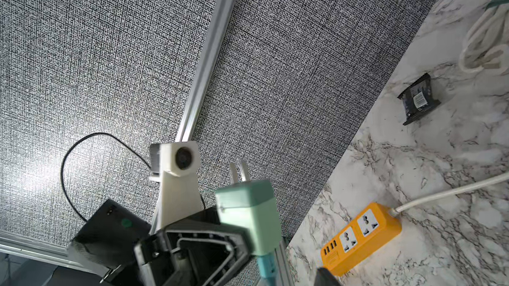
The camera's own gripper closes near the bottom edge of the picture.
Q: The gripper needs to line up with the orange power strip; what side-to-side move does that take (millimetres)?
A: About 199 millimeters right.
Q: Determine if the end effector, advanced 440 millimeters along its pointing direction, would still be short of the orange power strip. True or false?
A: False.
